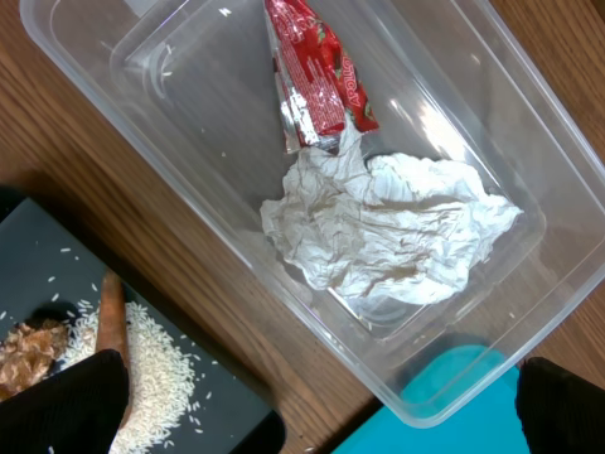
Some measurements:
<question>Is pixel x=107, y=67 out past 150 mm from the camera? (Y/N)</question>
<answer>Y</answer>
<question>Are the camera and pixel x=71, y=216 separated by more than 200 mm? (Y/N)</question>
<answer>Y</answer>
<question>For pixel x=561, y=196 and pixel x=164, y=169, how much farther from the camera is the first in millimetres? Tell me briefly.</question>
<answer>100 mm.</answer>
